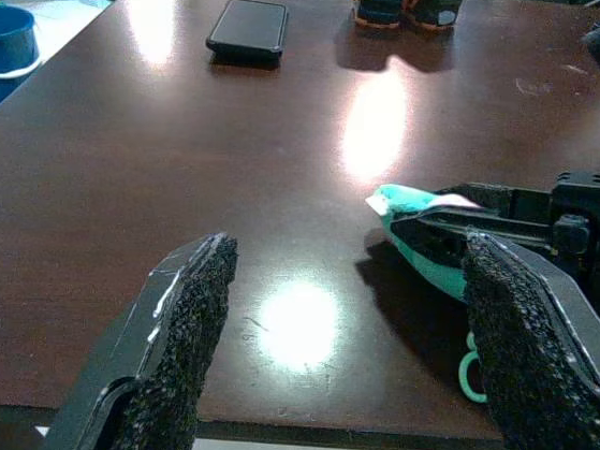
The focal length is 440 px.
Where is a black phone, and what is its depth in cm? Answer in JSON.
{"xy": [248, 29], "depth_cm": 44.9}
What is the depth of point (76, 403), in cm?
6.2
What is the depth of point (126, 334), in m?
0.07
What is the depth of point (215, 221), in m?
0.26
